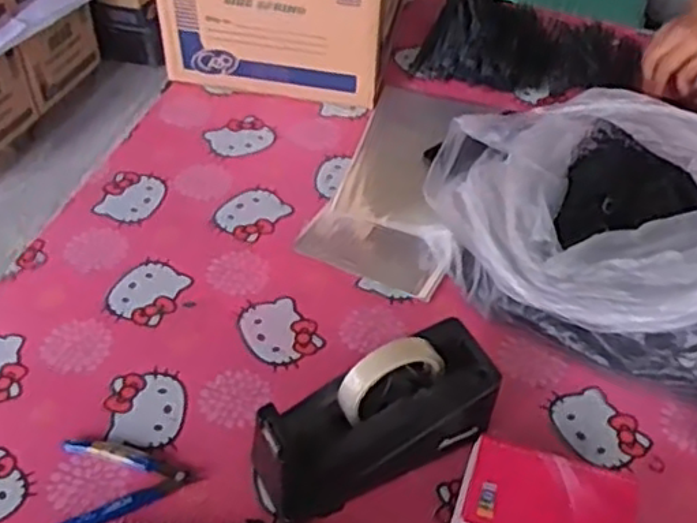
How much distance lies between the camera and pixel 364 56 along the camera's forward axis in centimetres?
99.5

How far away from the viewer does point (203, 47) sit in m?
1.030

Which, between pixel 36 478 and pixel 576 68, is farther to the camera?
pixel 576 68

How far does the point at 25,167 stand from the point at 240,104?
159.3 centimetres

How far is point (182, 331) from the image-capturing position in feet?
2.579

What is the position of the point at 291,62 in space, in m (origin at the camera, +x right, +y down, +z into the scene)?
(-0.075, -0.260, 1.022)

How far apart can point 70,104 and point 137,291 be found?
6.374 feet

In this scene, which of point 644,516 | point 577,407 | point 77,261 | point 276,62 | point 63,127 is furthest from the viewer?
point 63,127

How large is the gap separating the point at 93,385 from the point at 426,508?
33.1 cm

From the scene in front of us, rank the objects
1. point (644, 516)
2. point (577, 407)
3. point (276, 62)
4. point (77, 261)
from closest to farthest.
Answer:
point (644, 516), point (577, 407), point (77, 261), point (276, 62)

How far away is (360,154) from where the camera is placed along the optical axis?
3.203 ft

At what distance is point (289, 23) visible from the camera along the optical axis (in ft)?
3.232

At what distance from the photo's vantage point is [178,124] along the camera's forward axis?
3.334 ft

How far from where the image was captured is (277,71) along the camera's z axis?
1.051m

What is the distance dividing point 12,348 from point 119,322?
0.102 m

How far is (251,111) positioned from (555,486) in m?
0.648

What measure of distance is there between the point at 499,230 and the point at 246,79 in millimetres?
489

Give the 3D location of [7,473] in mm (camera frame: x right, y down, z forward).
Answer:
(-296, 183, 681)

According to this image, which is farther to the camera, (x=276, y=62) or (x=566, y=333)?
(x=276, y=62)

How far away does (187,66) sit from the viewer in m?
1.051

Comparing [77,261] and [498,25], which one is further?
[498,25]

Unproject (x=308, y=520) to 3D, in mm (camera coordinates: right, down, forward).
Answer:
(-33, 216, 648)

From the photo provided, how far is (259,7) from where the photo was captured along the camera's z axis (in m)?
0.978
